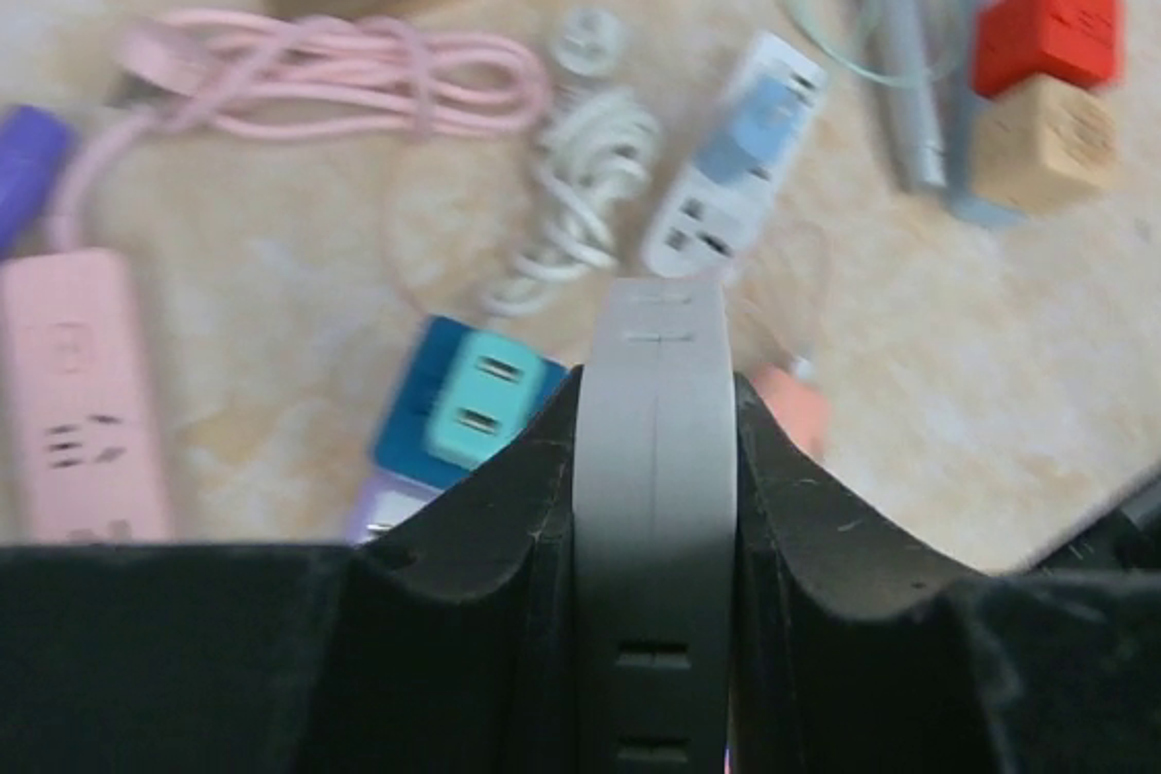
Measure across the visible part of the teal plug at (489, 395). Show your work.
Physical span ≈ 4.3 cm
Edges: (459, 465), (513, 340)
Span in the image = √((513 − 459)² + (465 − 340)²) = 136 px
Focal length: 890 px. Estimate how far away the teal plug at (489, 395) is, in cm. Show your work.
Distance = focal length × physical span / span in the image = 890 × 4.3 / 136 = 28.1 cm
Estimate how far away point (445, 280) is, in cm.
42.4
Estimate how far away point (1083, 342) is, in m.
0.57
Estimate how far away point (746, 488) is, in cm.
9.7
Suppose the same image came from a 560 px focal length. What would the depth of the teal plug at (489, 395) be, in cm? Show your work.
Distance = focal length × physical span / span in the image = 560 × 4.3 / 136 = 17.7 cm
